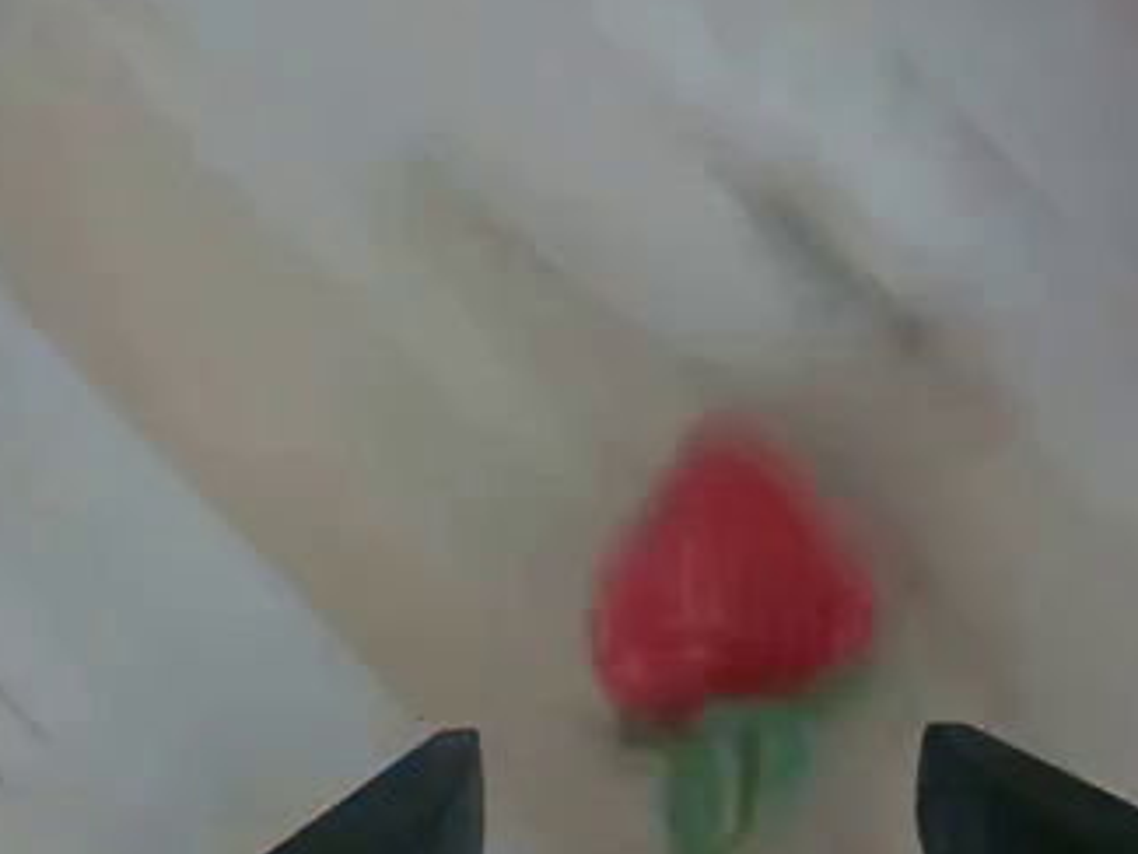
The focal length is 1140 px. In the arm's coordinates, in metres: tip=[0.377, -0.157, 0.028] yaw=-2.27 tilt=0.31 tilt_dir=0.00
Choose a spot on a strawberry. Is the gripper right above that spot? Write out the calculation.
Strawberry: pixel (730, 586)
Spot straight below the gripper: (725, 722)
Gap right in the image ≈ 0.000 m
Gap up in the image ≈ 0.014 m
Image right, in the arm's axes = (cos(yaw), sin(yaw)) = (cos(-2.27), sin(-2.27)) = (-0.644, -0.765)
Image up, in the arm's axes = (-sin(yaw), cos(yaw)) = (0.765, -0.644)
Move = gap right × image right + gap up × image up = 0.000 × (-0.644, -0.765) + 0.014 × (0.765, -0.644) = (0.011, -0.009) m
Target = tip + move = (0.377, -0.157) + (0.011, -0.009) = (0.388, -0.166) m
Length of the move = √(0.011² + (-0.009)²) = 0.014 m
Lined up (within 0.02 m)? 0.014 < 0.02, so yes
